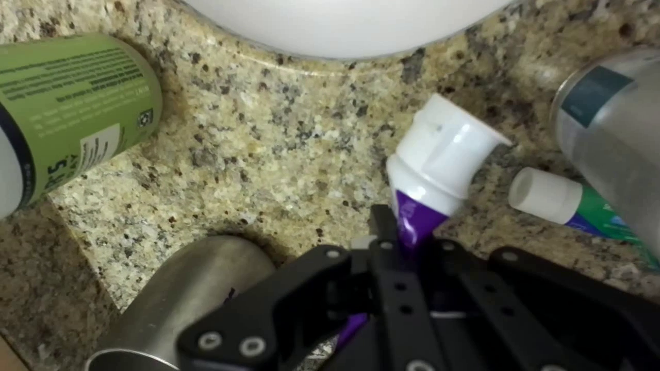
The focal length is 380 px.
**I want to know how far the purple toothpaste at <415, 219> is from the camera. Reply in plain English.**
The estimated depth of the purple toothpaste at <415, 219> from the camera is 5.1 inches.

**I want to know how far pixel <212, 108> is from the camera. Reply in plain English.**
The estimated depth of pixel <212, 108> from the camera is 9.1 inches.

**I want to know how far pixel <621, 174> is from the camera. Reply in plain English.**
The estimated depth of pixel <621, 174> from the camera is 4.9 inches.

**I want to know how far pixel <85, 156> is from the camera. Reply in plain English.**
The estimated depth of pixel <85, 156> from the camera is 7.0 inches.

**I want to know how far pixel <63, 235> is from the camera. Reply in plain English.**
The estimated depth of pixel <63, 235> from the camera is 12.1 inches.

